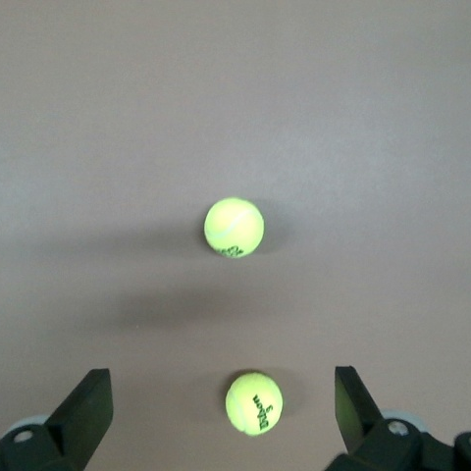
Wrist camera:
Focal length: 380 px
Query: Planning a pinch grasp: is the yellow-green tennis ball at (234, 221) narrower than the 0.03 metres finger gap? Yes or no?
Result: No
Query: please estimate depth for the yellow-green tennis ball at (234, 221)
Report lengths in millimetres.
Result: Roughly 414 millimetres.
